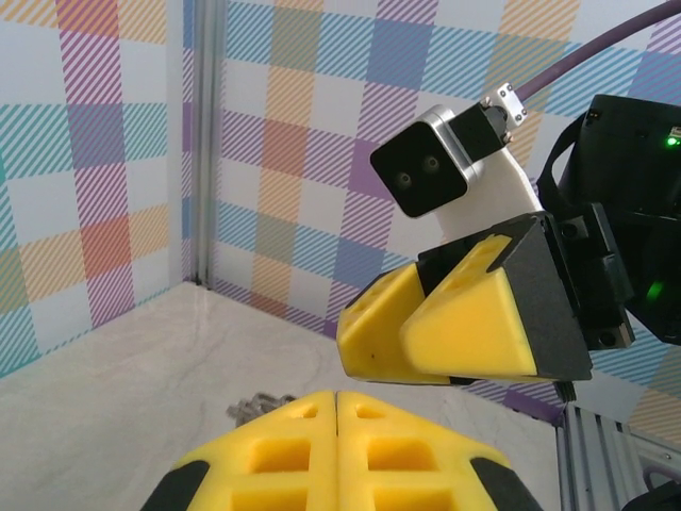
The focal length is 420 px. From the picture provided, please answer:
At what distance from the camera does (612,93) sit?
530mm

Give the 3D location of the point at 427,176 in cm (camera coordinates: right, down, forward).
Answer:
(4.4, -3.8, 19.8)

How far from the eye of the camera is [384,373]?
0.545 feet

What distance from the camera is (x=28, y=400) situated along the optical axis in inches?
20.58

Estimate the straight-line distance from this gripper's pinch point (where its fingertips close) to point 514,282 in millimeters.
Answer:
71

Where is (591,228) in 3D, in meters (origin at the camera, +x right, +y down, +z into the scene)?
(0.102, -0.011, 0.164)

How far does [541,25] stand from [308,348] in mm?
578

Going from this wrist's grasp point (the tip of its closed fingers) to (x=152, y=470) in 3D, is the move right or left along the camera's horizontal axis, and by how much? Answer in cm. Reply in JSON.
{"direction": "left", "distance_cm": 20.4}

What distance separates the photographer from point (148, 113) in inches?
26.44

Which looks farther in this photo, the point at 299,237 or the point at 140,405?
the point at 299,237

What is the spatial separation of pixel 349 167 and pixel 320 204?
88 mm

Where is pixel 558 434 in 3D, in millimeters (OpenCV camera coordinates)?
(333, 265, 615)

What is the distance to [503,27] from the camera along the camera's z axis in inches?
21.79

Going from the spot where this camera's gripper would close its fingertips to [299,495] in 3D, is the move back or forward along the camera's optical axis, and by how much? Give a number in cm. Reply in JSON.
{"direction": "back", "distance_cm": 3.5}

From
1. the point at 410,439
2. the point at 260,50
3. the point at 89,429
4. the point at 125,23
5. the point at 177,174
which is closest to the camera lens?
the point at 410,439

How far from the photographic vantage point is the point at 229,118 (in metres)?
0.771

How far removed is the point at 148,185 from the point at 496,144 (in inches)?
26.13

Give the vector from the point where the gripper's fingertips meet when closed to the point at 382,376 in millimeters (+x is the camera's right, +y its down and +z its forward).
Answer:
(18, 12, 72)

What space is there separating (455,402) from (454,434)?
0.622 meters

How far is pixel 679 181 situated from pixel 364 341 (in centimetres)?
17.2

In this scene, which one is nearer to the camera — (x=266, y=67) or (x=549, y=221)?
(x=549, y=221)

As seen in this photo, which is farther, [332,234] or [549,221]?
[332,234]

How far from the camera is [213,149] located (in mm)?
790

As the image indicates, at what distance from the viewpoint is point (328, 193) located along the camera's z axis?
0.739 m

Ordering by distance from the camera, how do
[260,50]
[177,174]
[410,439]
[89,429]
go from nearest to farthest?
1. [410,439]
2. [89,429]
3. [260,50]
4. [177,174]

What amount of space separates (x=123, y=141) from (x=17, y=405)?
39.2 centimetres

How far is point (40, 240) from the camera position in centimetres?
56.6
